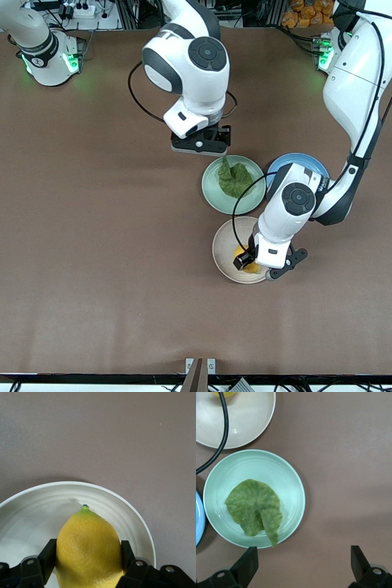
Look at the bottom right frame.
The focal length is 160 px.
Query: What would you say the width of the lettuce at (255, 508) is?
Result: About 12.6 centimeters
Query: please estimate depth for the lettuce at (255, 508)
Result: About 31.6 centimeters
